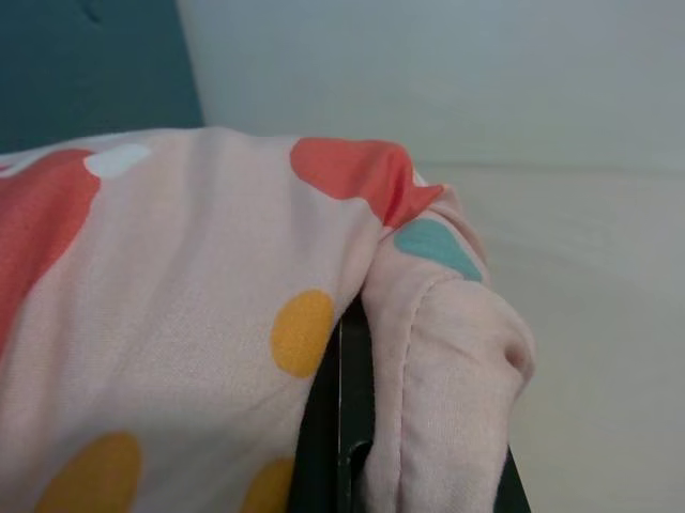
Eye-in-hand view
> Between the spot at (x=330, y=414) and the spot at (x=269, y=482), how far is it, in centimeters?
1.3
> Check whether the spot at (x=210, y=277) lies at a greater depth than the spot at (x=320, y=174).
Nope.
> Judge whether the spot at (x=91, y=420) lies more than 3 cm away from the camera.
Yep.
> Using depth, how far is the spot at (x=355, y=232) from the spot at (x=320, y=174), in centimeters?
1.7
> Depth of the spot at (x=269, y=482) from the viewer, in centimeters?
6.2
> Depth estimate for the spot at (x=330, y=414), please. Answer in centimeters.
6.5
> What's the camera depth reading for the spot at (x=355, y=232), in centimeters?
9.3
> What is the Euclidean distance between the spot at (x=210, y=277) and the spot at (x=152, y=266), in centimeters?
1.1
